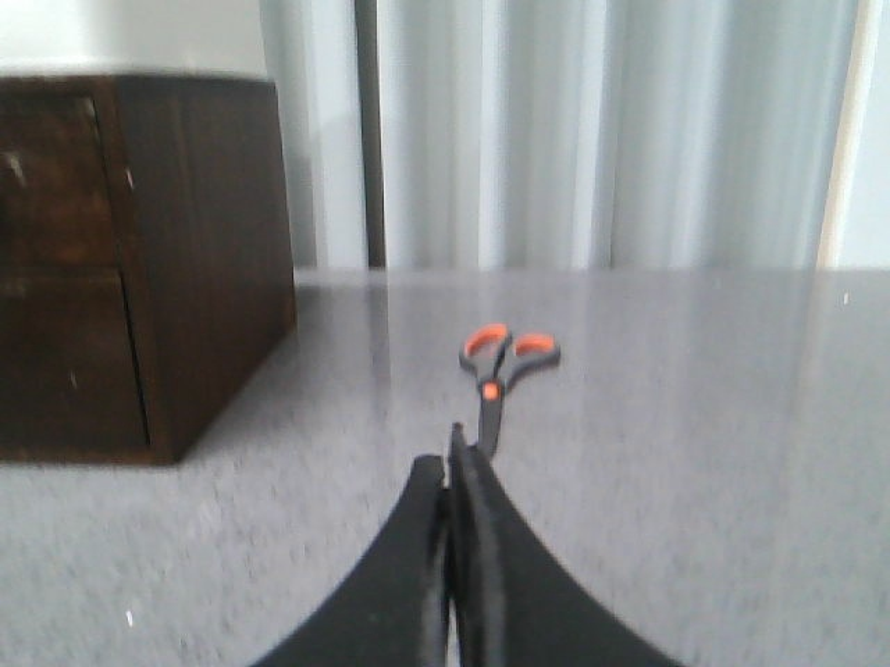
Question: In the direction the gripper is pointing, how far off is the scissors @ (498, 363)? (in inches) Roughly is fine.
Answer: 15 in

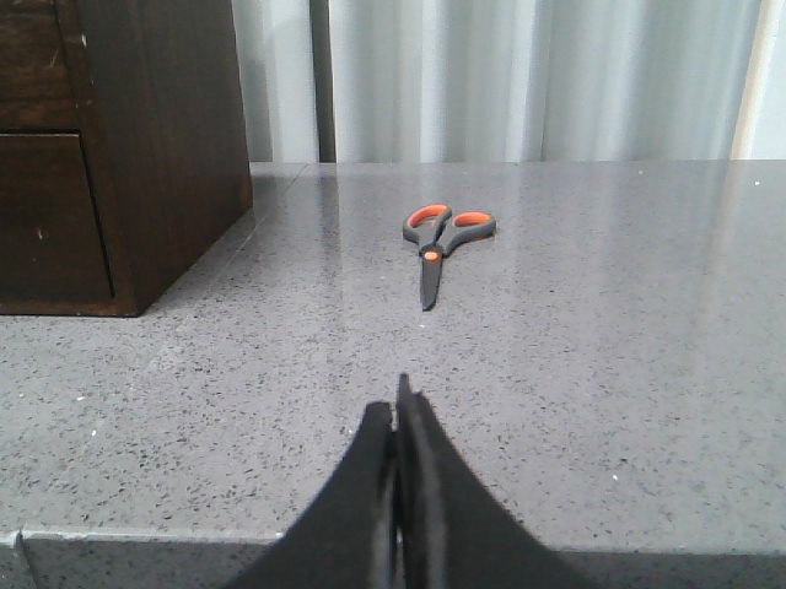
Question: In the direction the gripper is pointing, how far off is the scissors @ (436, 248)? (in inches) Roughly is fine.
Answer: 14 in

